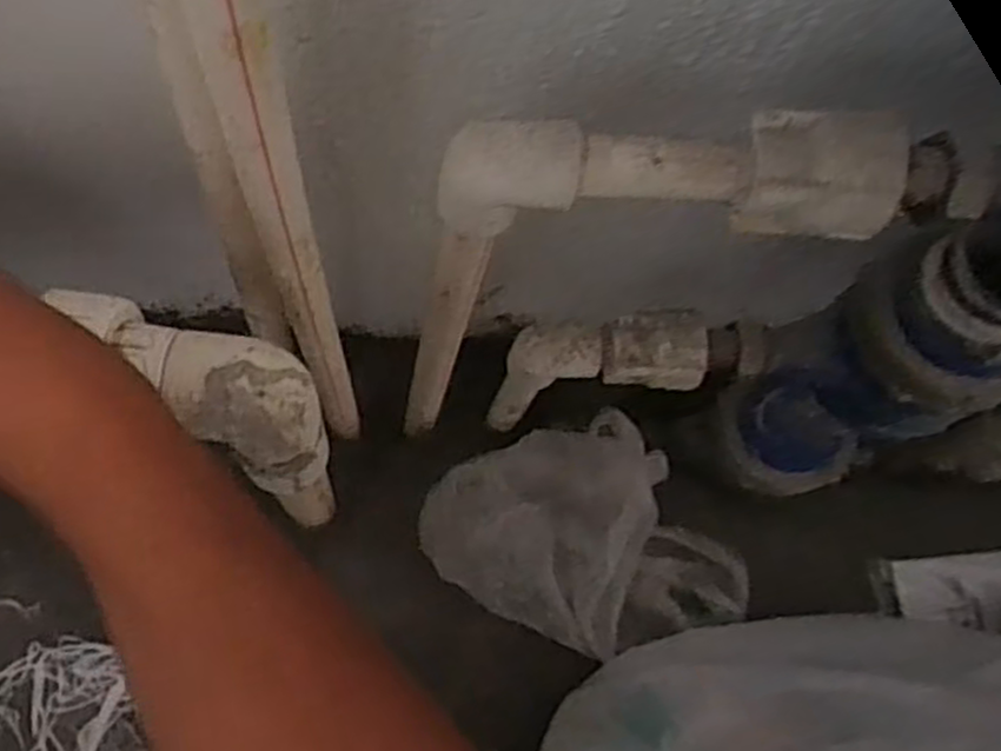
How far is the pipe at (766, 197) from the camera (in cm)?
38.1
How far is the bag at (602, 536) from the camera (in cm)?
55.3
